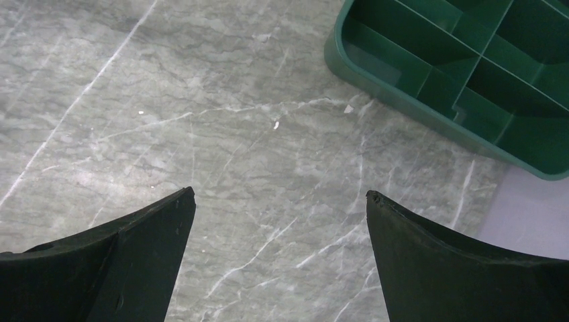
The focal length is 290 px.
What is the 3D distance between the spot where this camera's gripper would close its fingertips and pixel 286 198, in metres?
0.16

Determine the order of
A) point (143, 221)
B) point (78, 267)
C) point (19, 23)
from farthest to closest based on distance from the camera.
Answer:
point (19, 23) > point (143, 221) > point (78, 267)

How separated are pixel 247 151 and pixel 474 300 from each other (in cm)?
24.9

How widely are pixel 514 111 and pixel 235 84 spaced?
11.40 inches

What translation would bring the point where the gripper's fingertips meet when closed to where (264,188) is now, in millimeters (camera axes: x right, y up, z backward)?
(-20, -11, -152)

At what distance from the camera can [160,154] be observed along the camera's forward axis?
28.4 cm

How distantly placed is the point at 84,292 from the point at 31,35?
29.3 centimetres

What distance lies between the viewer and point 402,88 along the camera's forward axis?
0.30 meters

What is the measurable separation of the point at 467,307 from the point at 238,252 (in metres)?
0.27

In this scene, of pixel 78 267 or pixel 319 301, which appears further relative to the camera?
pixel 319 301

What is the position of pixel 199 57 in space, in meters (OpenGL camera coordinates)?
(-0.085, 0.096, -0.273)

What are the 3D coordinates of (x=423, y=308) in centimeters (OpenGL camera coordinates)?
(3.9, -4.4, -8.5)

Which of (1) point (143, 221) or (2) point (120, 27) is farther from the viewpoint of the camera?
(2) point (120, 27)

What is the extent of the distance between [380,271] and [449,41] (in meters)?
0.21

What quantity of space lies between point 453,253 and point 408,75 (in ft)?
0.86

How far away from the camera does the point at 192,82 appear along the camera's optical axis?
0.905ft

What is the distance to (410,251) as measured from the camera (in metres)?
0.09

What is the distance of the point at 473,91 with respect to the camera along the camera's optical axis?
30.3 cm

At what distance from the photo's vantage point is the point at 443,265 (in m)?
0.07

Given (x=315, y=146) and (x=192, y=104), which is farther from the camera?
(x=315, y=146)

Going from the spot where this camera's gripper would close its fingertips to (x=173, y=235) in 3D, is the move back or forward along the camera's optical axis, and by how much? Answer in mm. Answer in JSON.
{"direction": "back", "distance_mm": 26}

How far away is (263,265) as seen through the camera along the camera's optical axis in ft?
1.04

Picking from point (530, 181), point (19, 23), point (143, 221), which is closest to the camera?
point (143, 221)

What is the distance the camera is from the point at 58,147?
0.27 meters

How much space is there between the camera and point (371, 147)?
1.005 feet

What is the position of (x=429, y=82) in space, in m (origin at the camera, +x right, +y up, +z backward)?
(0.140, 0.078, -0.291)

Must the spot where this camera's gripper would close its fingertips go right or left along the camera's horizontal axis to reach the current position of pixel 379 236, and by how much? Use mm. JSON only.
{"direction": "right", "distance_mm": 45}
